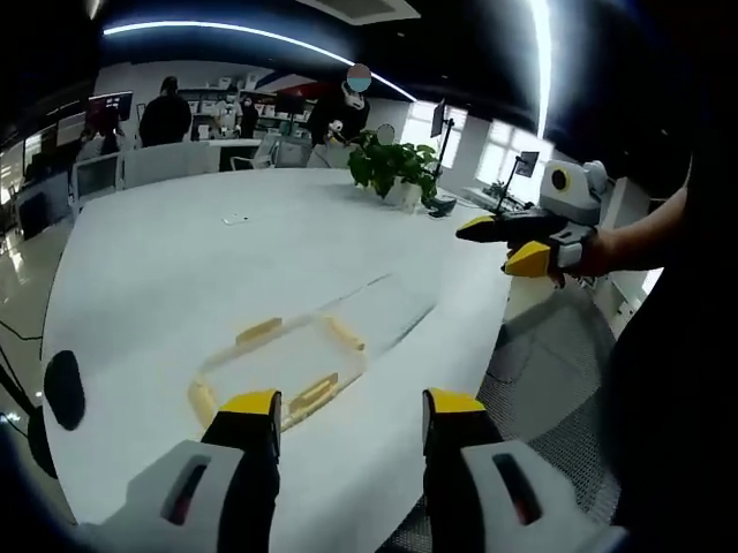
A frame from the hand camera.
Q1. In this picture, how far from the camera is the potted plant at 390,171?
A1. Close to 812 millimeters.

Q2. What is the direct line distance between the potted plant at 390,171 and the white table at 173,265?
A2. Estimated: 737 millimeters.

Q3. For this image, determine the depth of the white table at 173,265.
A3. Looks like 321 millimeters.

Q4. Tell me the distance from the camera to pixel 328,364.
A4. The camera is 259 millimeters from pixel 328,364.

